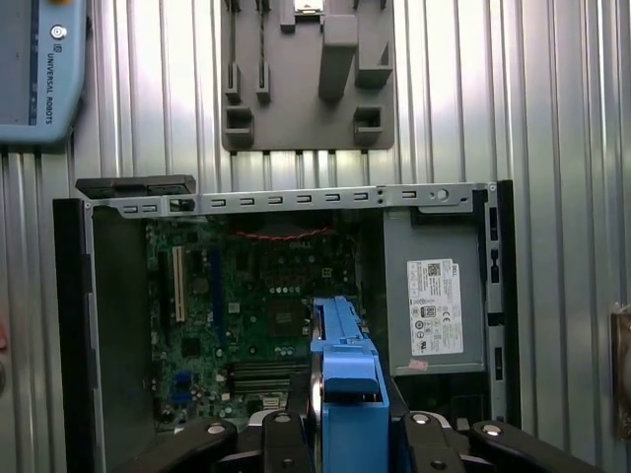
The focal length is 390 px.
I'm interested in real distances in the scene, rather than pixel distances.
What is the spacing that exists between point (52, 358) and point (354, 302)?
373 mm

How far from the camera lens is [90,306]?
30.3 cm

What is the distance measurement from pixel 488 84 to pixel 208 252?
395mm

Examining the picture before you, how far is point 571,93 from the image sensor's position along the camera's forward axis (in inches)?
18.78

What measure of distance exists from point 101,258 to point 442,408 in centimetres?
40.0

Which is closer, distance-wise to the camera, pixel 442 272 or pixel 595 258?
pixel 442 272

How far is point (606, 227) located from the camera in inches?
18.80

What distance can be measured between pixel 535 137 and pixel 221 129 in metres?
0.383

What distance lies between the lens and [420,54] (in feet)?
1.554

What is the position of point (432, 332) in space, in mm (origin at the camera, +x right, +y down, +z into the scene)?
(95, 74, 317)

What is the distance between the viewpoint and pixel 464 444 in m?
0.104

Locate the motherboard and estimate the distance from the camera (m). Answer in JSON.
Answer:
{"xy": [255, 305], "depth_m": 0.455}

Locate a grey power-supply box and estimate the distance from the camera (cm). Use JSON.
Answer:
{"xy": [434, 296], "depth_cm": 31.7}

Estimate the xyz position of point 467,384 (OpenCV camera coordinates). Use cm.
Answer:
(12.6, 11.8, 32.0)

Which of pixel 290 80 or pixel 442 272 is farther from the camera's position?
pixel 290 80

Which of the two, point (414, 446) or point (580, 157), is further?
point (580, 157)

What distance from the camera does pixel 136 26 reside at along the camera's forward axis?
0.467 m

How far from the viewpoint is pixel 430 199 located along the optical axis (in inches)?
11.88

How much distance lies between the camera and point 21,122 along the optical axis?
0.437m
